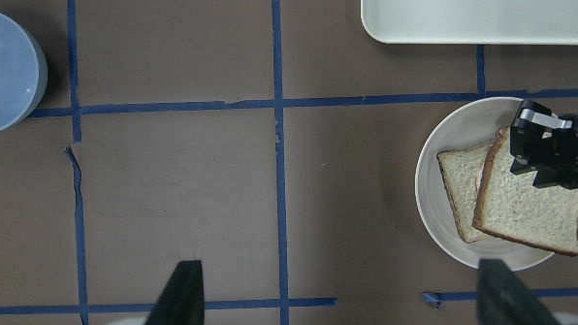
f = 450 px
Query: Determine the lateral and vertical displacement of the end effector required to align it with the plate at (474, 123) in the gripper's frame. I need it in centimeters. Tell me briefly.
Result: Just 18.6 cm right and 0.1 cm up.
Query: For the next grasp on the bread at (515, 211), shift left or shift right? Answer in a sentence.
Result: I'd say right.
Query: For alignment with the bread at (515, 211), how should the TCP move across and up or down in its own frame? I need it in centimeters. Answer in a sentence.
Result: You'd move 21.3 cm right and 8.5 cm down.
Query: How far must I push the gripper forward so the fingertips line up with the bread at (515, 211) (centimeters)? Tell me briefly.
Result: The bread at (515, 211): 31.3 cm.
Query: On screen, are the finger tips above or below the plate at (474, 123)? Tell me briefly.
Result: In the photo, the finger tips are below the plate at (474, 123).
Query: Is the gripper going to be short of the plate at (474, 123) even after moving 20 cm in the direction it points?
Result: yes
